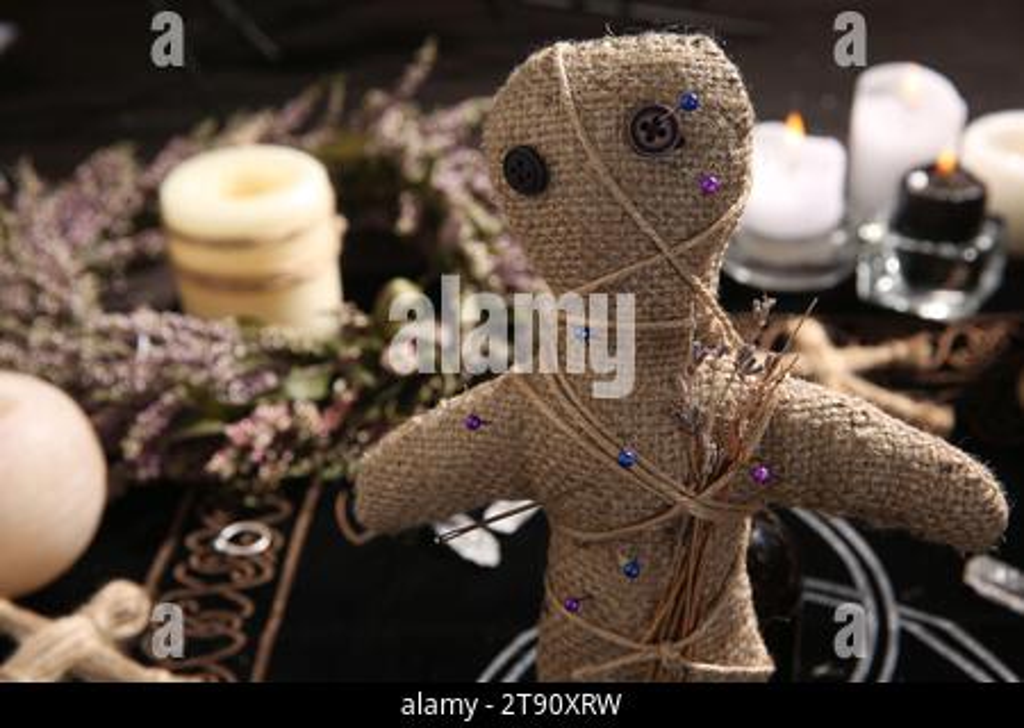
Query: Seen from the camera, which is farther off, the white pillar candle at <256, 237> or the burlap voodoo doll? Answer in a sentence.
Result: As for the white pillar candle at <256, 237> and the burlap voodoo doll, the farther away is the white pillar candle.
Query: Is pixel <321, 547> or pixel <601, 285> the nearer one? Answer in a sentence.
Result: From the camera's viewpoint, the closer of pixel <321, 547> and pixel <601, 285> is pixel <601, 285>.
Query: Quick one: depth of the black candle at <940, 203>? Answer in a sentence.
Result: From where the picture was taken, the black candle at <940, 203> is about 73.9 cm away.
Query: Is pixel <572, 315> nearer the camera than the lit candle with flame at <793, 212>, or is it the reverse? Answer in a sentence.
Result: Out of pixel <572, 315> and the lit candle with flame at <793, 212>, closest to the camera is pixel <572, 315>.
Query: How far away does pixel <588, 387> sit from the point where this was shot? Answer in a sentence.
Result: The camera is separated from pixel <588, 387> by 53.1 cm.
